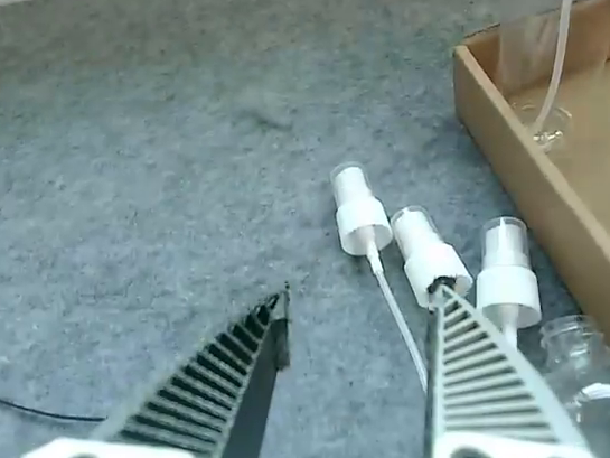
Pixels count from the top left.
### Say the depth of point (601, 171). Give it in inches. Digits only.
9.0

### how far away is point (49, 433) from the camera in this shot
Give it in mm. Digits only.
214

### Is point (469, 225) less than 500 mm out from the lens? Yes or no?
Yes.

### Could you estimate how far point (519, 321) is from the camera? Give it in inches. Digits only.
7.5

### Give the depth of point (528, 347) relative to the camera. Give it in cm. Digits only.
19.5

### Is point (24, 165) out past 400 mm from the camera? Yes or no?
No.

